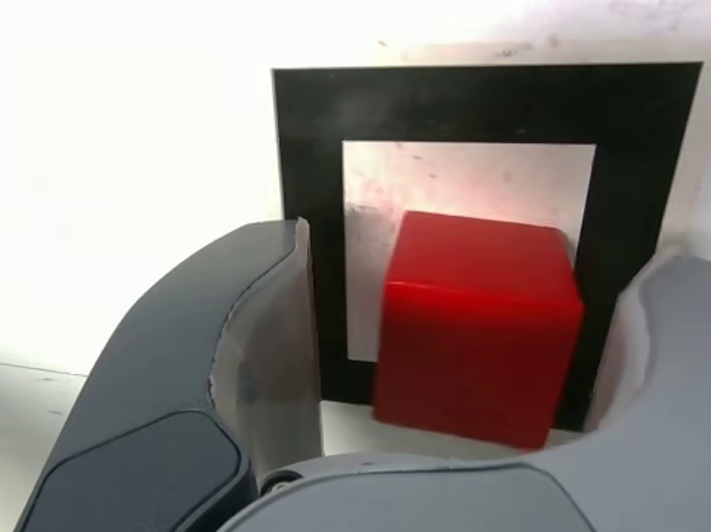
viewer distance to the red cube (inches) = 5
